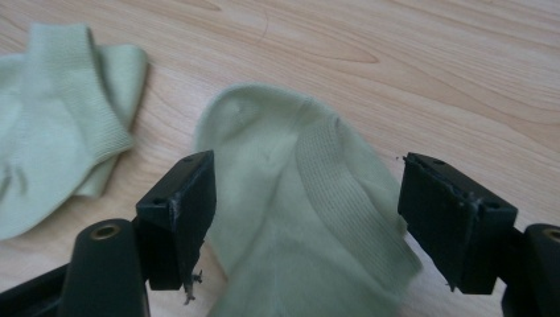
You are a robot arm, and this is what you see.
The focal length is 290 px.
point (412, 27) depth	0.166 metres.
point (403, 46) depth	0.159 metres.
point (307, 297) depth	0.085 metres.
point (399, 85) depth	0.148 metres.
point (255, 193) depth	0.103 metres.
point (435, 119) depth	0.138 metres.
